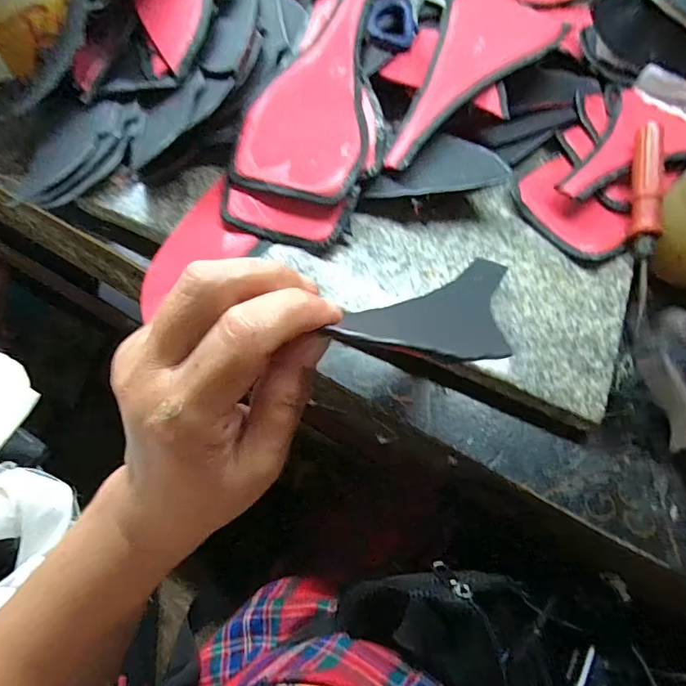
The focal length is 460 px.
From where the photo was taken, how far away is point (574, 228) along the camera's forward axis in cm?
37.3

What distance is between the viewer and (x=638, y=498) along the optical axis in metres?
0.30

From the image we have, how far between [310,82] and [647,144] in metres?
0.26

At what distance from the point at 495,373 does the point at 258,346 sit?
0.689 ft

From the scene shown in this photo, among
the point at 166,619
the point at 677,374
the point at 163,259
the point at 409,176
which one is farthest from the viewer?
the point at 166,619

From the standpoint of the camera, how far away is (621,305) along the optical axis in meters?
0.35

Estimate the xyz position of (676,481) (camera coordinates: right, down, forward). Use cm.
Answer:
(21.7, 9.1, 30.7)

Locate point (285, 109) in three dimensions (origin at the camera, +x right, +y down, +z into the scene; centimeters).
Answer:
(-4.4, -17.6, 35.3)

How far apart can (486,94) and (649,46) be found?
0.22 meters

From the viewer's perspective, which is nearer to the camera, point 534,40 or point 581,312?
point 581,312

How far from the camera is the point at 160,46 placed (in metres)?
0.35

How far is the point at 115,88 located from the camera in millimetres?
352

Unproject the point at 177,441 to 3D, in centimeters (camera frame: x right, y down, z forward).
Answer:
(-5.4, 3.2, 14.7)

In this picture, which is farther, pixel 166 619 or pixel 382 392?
pixel 166 619

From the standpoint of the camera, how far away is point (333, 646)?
32.3cm

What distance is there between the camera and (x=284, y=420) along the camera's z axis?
170 millimetres

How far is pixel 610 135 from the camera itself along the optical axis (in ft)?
1.30

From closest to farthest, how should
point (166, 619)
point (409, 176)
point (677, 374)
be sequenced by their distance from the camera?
1. point (677, 374)
2. point (409, 176)
3. point (166, 619)

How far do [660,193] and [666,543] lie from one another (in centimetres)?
25.0

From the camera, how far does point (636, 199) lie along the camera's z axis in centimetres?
36.7

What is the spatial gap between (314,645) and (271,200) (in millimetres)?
323

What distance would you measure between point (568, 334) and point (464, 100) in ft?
0.62

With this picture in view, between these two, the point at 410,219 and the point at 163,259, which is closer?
the point at 163,259
